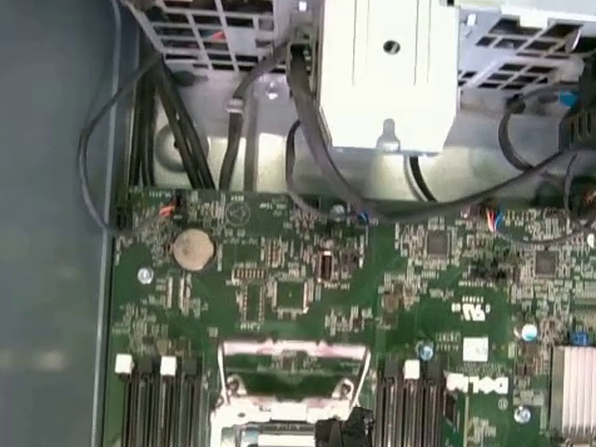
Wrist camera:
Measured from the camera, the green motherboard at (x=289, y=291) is 10 inches away.
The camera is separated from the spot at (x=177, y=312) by 10 inches.
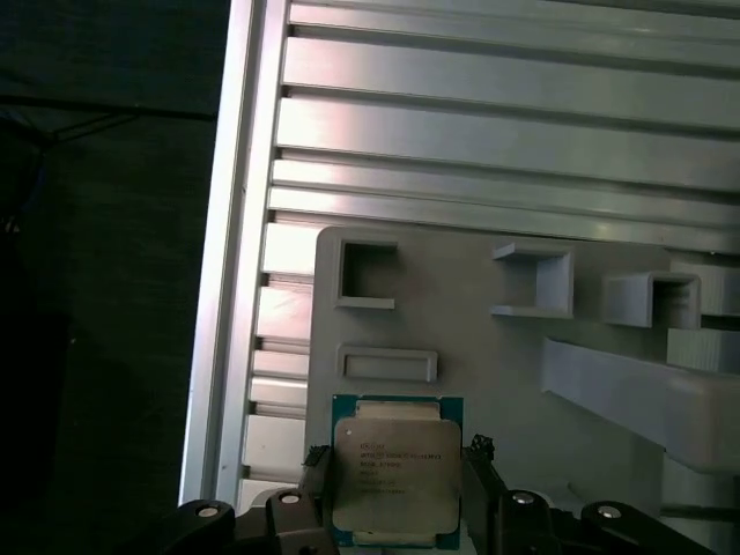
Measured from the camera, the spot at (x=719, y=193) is 11 inches away.
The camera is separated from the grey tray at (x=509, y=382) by 11 inches.
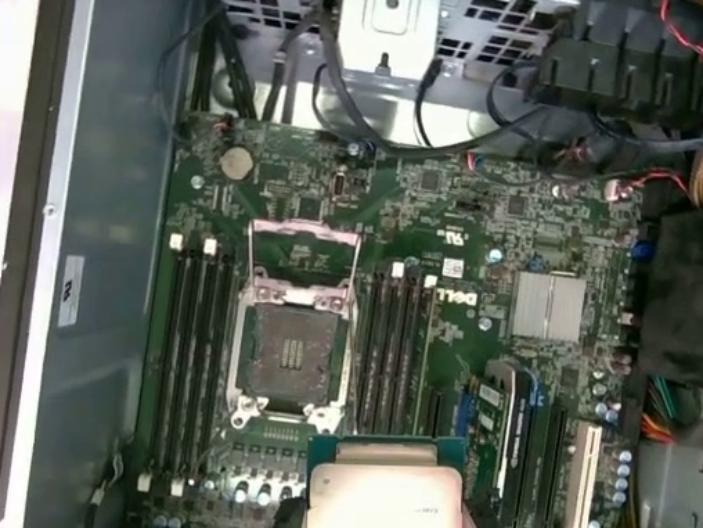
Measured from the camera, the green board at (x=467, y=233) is 14 inches away.
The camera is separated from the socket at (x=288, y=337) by 14 inches.
